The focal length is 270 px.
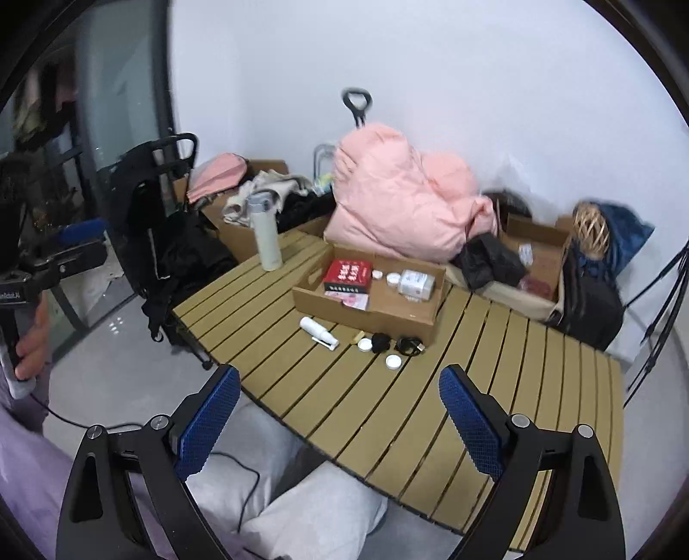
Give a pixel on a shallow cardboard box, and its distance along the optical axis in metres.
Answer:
[366, 316], 0.528 metres

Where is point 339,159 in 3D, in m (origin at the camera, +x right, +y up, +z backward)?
(-0.003, 0.476, -0.870)

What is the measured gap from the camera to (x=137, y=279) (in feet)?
2.956

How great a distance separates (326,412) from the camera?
16.49 inches

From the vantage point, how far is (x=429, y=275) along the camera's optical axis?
63.1 centimetres

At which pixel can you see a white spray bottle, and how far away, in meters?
[318,332], 0.536 meters

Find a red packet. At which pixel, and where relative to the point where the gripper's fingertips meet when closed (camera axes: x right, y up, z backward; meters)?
(347, 275), offset (0.017, 0.078, -0.530)

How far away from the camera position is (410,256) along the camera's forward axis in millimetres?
706

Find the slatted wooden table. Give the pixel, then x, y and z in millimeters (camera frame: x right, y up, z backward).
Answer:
[495, 378], at (308, -172, -440)

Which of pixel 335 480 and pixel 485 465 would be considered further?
pixel 335 480

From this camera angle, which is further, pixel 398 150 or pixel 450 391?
pixel 398 150

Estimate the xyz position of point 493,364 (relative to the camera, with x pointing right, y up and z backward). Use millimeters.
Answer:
(314, -149, -466)

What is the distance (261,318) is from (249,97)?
5.081ft

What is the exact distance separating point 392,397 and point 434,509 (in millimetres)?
216

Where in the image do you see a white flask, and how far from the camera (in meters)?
[266, 232], 0.681 meters

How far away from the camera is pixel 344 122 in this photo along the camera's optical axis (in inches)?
43.65

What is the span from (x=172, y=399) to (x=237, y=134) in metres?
1.697

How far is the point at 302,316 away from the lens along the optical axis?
0.602 m

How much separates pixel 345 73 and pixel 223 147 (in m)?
1.082

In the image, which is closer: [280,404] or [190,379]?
[280,404]

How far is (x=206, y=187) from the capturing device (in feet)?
4.411

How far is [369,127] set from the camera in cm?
81.4

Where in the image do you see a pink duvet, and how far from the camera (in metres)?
(400, 207), 0.667 metres
